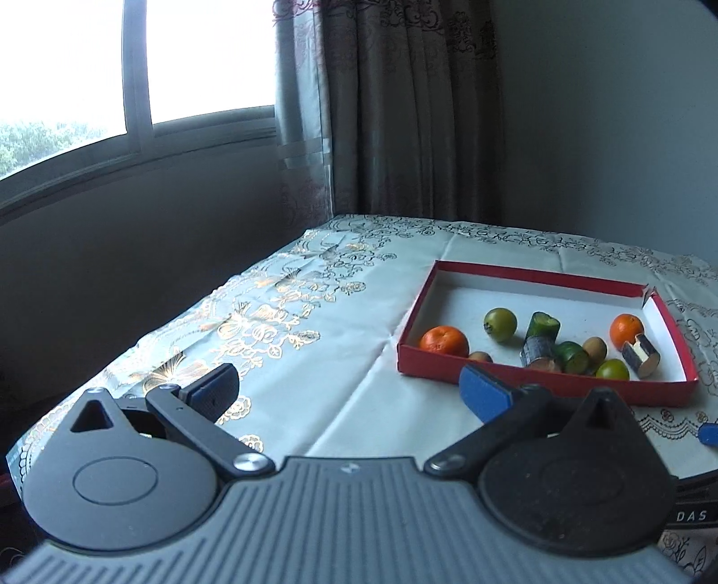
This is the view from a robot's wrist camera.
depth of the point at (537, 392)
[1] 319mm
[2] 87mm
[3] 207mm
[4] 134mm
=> 2
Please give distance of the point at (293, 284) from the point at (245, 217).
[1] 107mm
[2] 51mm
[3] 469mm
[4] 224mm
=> 3
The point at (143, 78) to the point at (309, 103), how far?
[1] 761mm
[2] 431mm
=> 2
